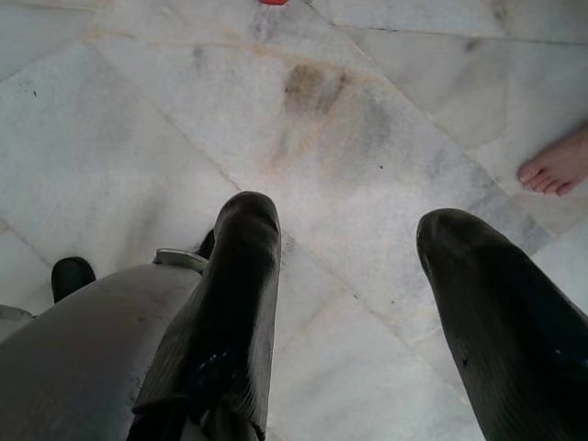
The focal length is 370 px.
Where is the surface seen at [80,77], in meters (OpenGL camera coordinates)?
(-0.367, 0.242, -0.633)

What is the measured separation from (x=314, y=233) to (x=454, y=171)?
0.277m

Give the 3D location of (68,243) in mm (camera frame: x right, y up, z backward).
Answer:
(-386, -42, -632)

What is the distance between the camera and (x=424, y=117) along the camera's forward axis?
66.2 cm

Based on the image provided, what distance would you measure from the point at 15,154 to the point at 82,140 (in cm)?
11.5

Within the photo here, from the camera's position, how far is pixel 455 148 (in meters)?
0.668

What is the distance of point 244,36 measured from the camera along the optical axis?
64.3 centimetres

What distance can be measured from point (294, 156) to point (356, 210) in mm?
145

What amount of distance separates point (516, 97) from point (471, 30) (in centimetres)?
14.8

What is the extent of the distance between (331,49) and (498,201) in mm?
410

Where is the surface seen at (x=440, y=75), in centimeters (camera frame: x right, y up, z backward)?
(26.2, 25.7, -66.4)

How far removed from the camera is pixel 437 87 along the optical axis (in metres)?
0.664

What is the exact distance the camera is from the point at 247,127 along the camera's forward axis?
0.645 metres

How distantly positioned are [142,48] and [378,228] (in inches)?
20.27

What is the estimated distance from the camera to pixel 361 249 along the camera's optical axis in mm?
657

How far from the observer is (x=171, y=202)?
2.101 ft

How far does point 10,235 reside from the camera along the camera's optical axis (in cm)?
62.9

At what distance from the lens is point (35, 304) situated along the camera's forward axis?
2.072 ft
